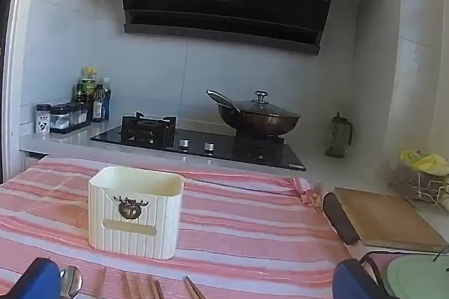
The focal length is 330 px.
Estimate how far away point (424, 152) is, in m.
0.970
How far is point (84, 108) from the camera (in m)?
1.365
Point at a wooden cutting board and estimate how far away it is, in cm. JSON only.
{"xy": [384, 220], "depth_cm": 64.1}
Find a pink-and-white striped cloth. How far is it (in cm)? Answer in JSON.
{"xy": [261, 254], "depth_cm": 62.3}
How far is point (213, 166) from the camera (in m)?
1.020
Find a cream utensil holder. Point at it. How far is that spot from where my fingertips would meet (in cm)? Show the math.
Where the fingertips would meet: at (197, 252), depth ≈ 12.9 cm
Cream utensil holder: at (133, 211), depth ≈ 54.7 cm
Ahead = object depth − fingertip depth = 54.7 − 12.9 = 41.8 cm
Right of the fingertips ≈ -10.4 cm
Down from the fingertips ≈ 4.7 cm
Distance = √(ahead² + right² + down²) = √(41.8² + (-10.4)² + 4.7²) = 43.3 cm
